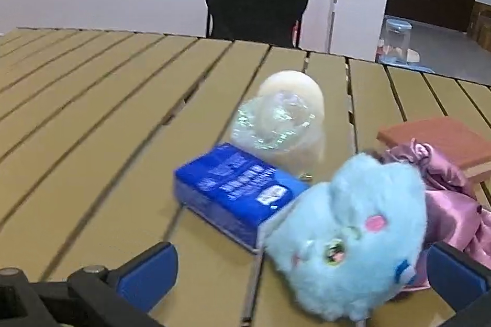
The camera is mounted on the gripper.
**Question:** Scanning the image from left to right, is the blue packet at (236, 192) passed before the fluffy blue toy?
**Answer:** Yes.

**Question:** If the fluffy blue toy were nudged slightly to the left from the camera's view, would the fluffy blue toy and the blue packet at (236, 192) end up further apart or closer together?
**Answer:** Closer together.

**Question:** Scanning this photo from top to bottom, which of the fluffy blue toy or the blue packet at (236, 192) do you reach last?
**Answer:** The fluffy blue toy.

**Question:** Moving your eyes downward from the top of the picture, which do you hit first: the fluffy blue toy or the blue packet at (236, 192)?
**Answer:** The blue packet.

